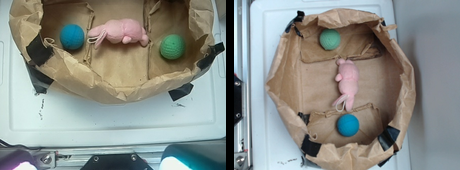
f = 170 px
**Question:** Could you estimate how far the toy seen at <121, 31> is from the camera? A rough figure will do.
**Answer:** 11 inches

**Question:** So is the blue ball seen at <72, 36> further from the camera than 4.6 inches, would you say? Return a boolean.
**Answer:** true

**Question:** Give the depth of point <135, 11> relative to the camera. A rough figure will do.
**Answer:** 12 inches

**Question:** How far is point <137, 62> from me, looking through this camera? A rough figure will do.
**Answer:** 12 inches

**Question:** how far is it the toy seen at <121, 31> to the blue ball seen at <72, 36>
A rough figure will do.
**Answer:** 3 inches

**Question:** Estimate how far from the lens point <135, 54> is. A rough figure will do.
**Answer:** 12 inches

